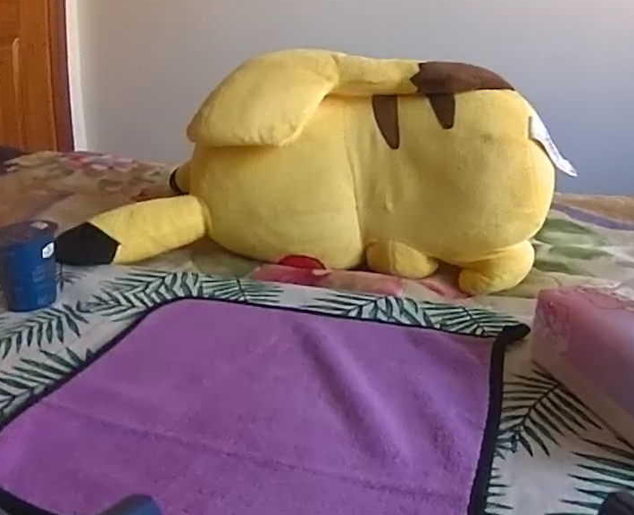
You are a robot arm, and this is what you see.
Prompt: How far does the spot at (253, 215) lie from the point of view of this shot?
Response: ~25.9 inches

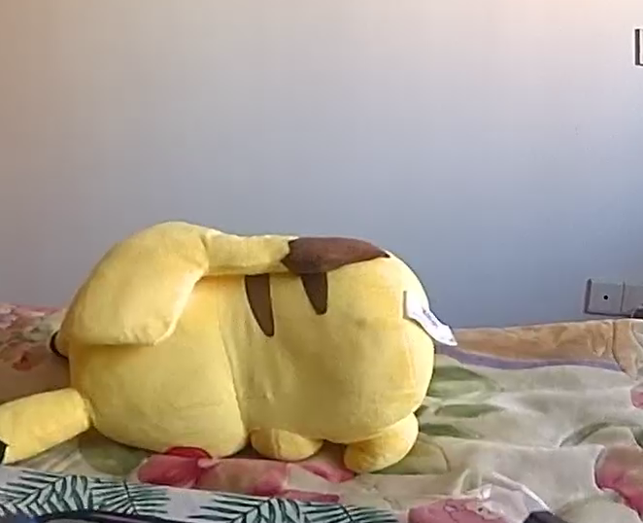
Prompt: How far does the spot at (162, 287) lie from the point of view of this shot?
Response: ~27.0 inches

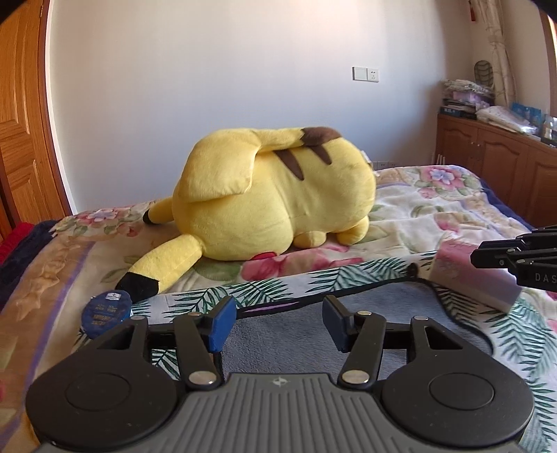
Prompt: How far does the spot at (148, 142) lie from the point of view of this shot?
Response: ~48.8 inches

